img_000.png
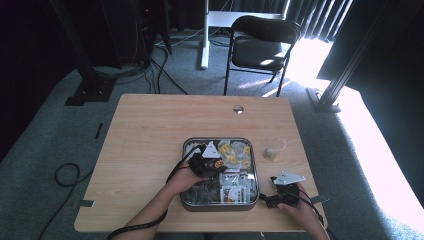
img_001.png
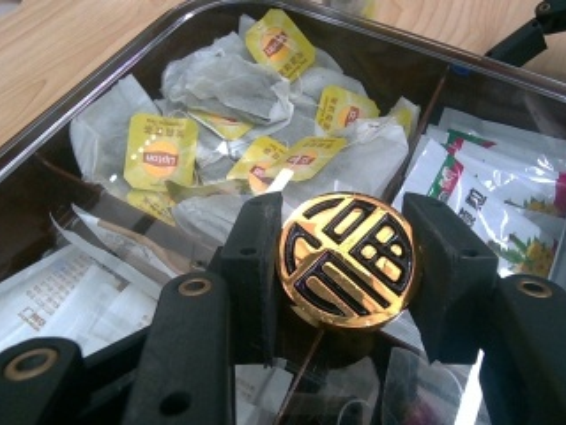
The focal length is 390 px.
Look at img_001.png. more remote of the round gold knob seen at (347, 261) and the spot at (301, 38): The spot at (301, 38)
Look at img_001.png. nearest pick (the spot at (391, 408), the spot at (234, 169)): The spot at (391, 408)
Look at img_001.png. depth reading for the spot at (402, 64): 0.178 m
